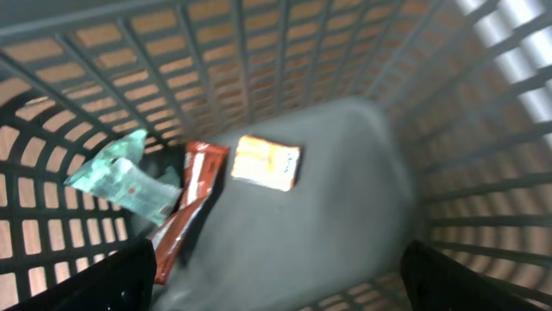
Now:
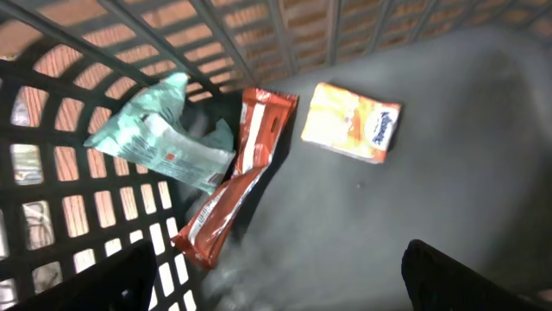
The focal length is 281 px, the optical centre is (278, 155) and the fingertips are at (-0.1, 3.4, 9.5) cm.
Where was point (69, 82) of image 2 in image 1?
[61, 136]
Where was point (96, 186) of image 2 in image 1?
[70, 215]
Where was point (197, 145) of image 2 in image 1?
[153, 182]
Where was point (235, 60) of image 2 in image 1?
[181, 121]
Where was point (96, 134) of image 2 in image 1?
[73, 174]
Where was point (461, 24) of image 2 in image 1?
[333, 96]
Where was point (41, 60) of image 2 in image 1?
[48, 120]
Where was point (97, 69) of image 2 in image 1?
[81, 127]
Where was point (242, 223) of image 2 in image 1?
[188, 248]
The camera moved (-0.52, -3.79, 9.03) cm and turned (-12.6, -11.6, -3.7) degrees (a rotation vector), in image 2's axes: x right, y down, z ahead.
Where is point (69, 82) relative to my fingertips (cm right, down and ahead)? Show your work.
In image 1: (61, 136)
Lens distortion: small
Corrected for the turn = (61, 136) rotated by (12.6, 11.6, 3.7) degrees = (137, 67)
Shift in x = 137 - 69 = 68 px
Pixels from centre = 137 - 278 = -141 px
Depth = (focal length * move right - pixels from centre * move ahead) / shift = (281 * (-0.52) - (-141) * 9.03) / 68 = (-146.12 - (-1273.23)) / 68 = 1127.11 / 68 = 16.6 cm
Right of the camera ≈ -12.5 cm
Down from the camera ≈ -4.4 cm
Offset = (right, down, depth) - fingertips = (-12.5, -4.4, 16.6) - (-0.1, 3.4, 9.5) = (-12.4, -7.8, 7.1) cm
Would the fingertips close on that exact spot? no
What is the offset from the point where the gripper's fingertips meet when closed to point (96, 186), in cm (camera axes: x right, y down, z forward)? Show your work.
In image 1: (70, 215)
Lens distortion: small
Corrected for the turn = (70, 215) rotated by (12.6, 11.6, 3.7) degrees = (149, 139)
Shift in x = 149 - 96 = 53 px
Pixels from centre = 149 - 278 = -129 px
Depth = (focal length * move right - pixels from centre * move ahead) / shift = (281 * (-0.52) - (-129) * 9.03) / 53 = (-146.12 - (-1164.87)) / 53 = 1018.75 / 53 = 19.2 cm
Right of the camera = (x - centre x) * depth / focal length = (96 - 278) * 19.2 / 281 = -12.4 cm
Down from the camera = (y - centre y) * depth / focal length = (186 - 155) * 19.2 / 281 = 2.1 cm
Offset = (right, down, depth) - fingertips = (-12.4, 2.1, 19.2) - (-0.1, 3.4, 9.5) = (-12.3, -1.3, 9.7) cm
Would the fingertips close on that exact spot? no
